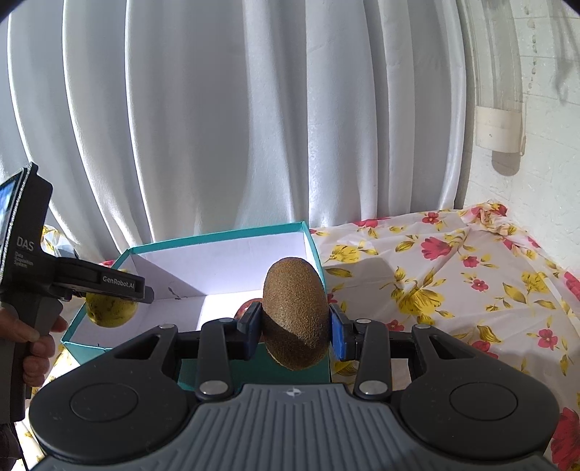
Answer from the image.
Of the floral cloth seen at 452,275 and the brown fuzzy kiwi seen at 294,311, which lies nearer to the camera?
brown fuzzy kiwi
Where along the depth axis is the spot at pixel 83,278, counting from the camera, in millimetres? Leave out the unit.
150
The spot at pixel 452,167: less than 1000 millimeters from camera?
Yes
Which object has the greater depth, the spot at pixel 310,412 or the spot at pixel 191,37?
spot at pixel 191,37
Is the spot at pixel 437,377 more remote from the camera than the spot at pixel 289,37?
No
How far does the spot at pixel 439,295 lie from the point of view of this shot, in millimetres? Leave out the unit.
357
